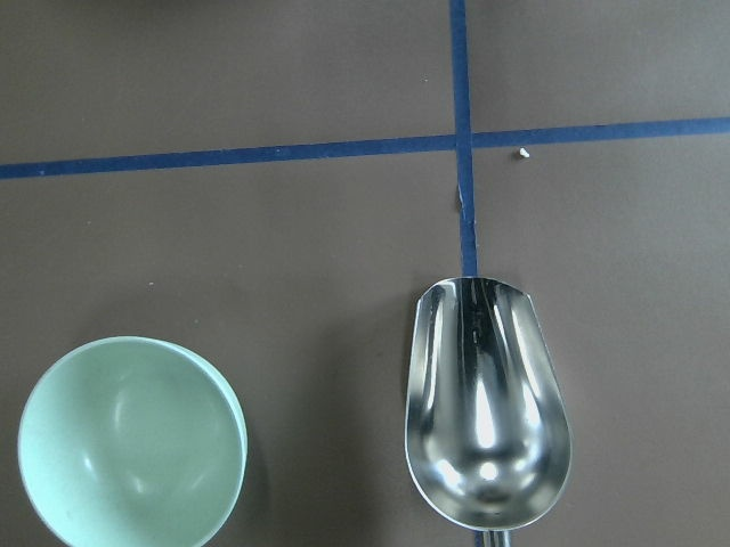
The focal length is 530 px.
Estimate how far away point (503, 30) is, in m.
0.343
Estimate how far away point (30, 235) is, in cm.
36.4
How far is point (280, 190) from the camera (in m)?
0.353
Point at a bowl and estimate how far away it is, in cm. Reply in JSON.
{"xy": [132, 441], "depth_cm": 35.9}
